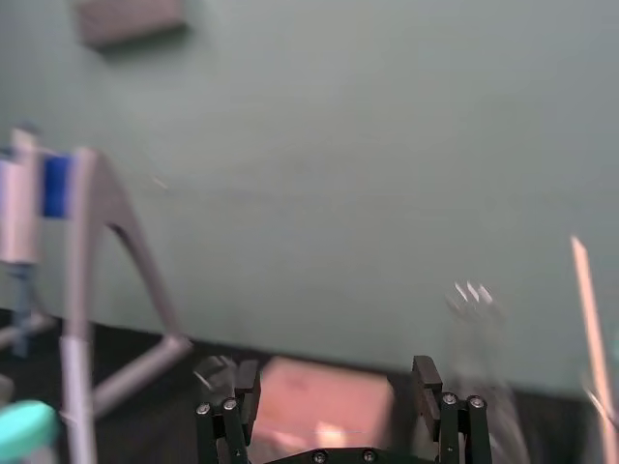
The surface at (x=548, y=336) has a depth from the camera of 61.0 centimetres.
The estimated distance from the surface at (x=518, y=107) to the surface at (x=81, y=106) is 89.3 centimetres.
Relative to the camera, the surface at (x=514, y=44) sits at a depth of 52.6 centimetres.
